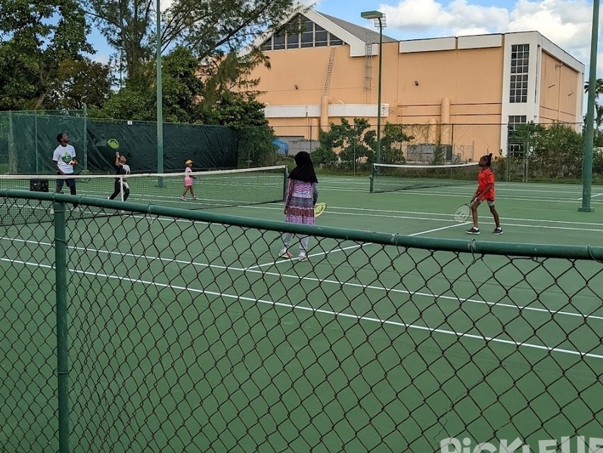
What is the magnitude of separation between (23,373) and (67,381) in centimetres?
203

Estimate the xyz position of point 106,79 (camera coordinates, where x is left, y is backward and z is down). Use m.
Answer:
(11.15, -41.94, -8.41)

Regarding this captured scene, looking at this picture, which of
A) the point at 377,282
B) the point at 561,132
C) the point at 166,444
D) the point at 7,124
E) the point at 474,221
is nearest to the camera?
the point at 166,444

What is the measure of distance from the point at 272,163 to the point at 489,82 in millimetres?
16669

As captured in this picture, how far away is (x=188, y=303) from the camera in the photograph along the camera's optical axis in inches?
305

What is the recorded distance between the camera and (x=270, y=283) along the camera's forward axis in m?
8.86

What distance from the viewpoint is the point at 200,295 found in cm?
786

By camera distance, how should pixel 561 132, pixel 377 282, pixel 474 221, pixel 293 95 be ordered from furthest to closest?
pixel 293 95, pixel 561 132, pixel 474 221, pixel 377 282

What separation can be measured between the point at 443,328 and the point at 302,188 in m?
3.91

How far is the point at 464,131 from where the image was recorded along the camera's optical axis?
47.1 metres

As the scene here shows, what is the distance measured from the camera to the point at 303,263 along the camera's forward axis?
10256 mm

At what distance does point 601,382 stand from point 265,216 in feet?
37.2

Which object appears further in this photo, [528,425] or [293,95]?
[293,95]

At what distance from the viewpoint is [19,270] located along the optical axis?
893 centimetres

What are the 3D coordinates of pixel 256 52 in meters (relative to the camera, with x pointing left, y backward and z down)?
(2.48, -41.19, -9.65)

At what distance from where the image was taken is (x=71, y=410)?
187 inches

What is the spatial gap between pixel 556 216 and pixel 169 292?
1210cm

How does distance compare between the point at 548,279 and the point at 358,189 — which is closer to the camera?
the point at 548,279

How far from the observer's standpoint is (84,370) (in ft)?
17.6

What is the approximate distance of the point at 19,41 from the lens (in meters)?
33.8

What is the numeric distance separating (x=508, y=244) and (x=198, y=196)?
61.2 ft

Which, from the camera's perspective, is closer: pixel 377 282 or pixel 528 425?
pixel 528 425

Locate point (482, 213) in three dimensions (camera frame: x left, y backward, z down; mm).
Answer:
(-4376, -18465, -330)
